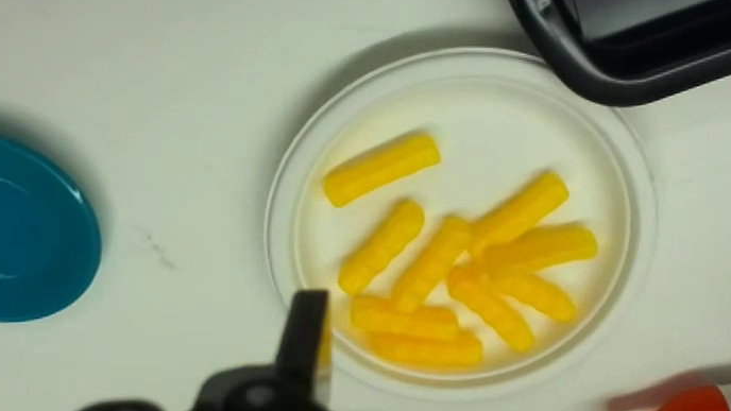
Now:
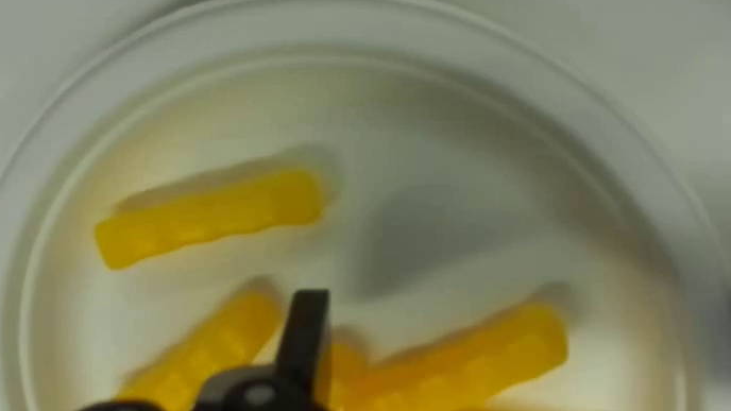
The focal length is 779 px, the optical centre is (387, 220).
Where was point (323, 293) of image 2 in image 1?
on the gripper
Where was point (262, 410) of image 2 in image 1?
on the gripper
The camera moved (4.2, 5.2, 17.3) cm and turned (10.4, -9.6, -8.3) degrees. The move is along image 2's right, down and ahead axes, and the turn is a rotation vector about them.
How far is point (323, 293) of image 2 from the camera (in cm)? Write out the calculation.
Match in image 1: it moves with the camera, so can't triangulate
Depth ≈ 15.1 cm
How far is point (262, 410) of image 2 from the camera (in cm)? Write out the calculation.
Match in image 1: it moves with the camera, so can't triangulate
Depth ≈ 11.2 cm
